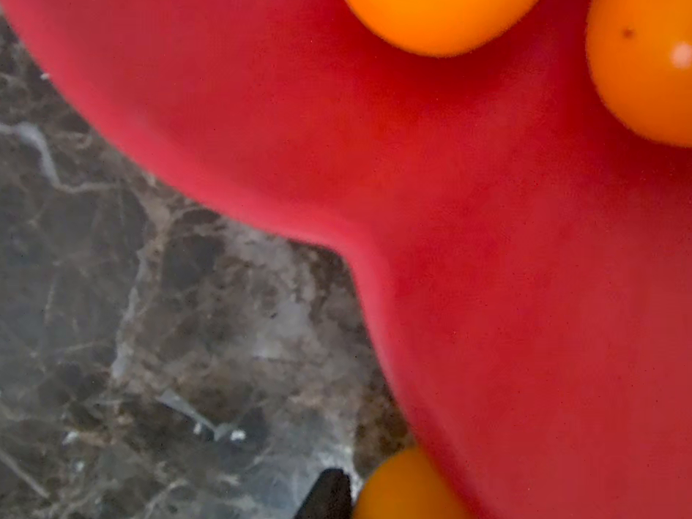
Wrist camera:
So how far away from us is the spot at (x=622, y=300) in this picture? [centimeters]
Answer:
6 centimeters.
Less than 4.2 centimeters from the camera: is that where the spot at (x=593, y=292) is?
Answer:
No.
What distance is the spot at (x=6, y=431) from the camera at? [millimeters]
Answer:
135 millimeters.
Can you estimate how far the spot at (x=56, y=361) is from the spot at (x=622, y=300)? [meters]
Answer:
0.12 meters.
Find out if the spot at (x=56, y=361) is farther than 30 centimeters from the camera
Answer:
No.
